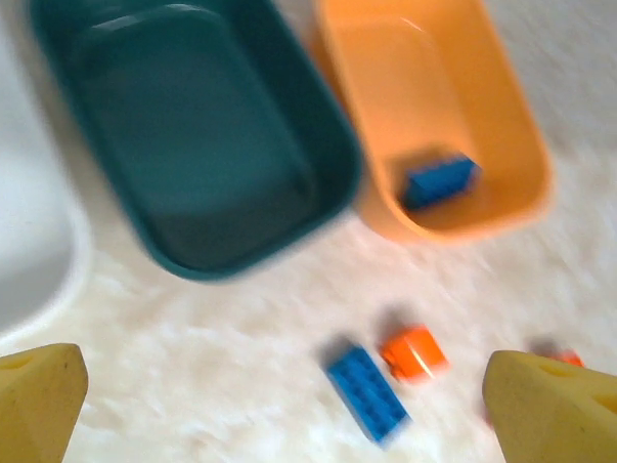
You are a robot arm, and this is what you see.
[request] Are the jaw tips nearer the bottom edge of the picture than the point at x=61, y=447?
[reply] No.
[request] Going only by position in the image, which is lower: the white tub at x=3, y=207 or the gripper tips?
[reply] The gripper tips are lower in the image.
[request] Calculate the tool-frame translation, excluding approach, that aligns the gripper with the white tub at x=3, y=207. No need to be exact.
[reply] The gripper should go 19 cm left and 4 cm down.
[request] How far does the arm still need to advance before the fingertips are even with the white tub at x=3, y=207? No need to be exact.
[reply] 18 cm forward.
